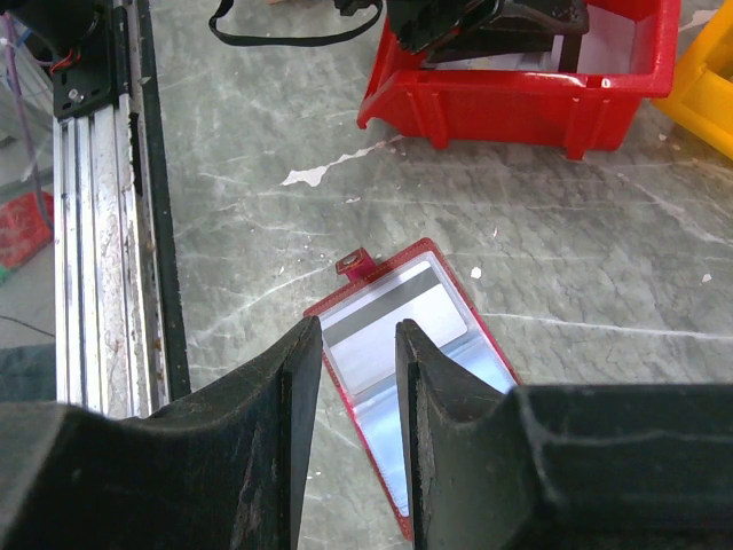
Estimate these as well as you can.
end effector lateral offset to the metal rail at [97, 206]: Left 9.8in.
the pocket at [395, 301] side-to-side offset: Right 0.6in.
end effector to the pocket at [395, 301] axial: 3.6in.
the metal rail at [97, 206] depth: 15.8in.
